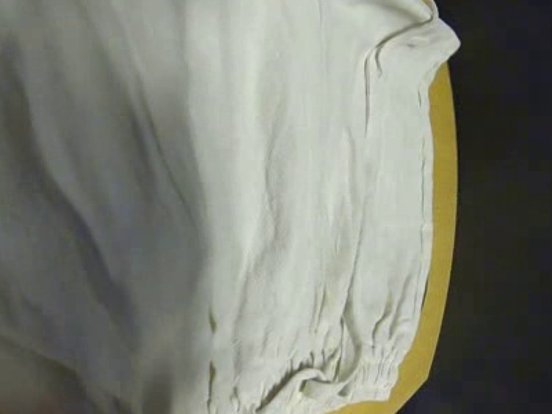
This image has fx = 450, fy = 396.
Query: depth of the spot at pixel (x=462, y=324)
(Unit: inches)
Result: 17.6 in.
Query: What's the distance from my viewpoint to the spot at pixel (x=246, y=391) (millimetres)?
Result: 155 mm.
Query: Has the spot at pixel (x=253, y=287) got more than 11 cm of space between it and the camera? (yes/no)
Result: Yes.
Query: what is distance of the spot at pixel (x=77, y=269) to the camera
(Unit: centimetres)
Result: 10.1 cm.
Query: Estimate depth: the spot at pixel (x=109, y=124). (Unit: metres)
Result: 0.109 m.
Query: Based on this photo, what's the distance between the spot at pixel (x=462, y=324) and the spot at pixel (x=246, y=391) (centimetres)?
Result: 37.3 cm.
